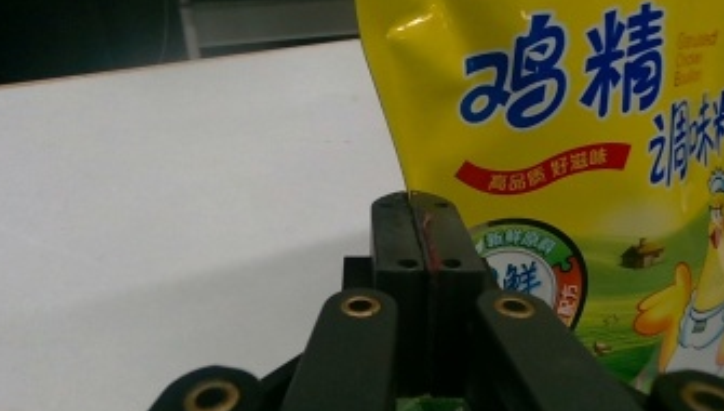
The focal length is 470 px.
Checking: how far is pixel (247,193) from my camera right now? (in inches) Roughly is fine.
The image puts pixel (247,193) at a depth of 11 inches.

Tell me the distance from the camera to pixel (593,18). (in inches) Roughly is fine.
Pixel (593,18) sits 4 inches from the camera.

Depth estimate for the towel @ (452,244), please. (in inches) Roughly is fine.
I don't see any towel in this image.

Which of the pouch @ (595,109) or pixel (240,321) is the shorter distance from the camera?
In the comparison between the pouch @ (595,109) and pixel (240,321), the closer to the camera is the pouch @ (595,109).

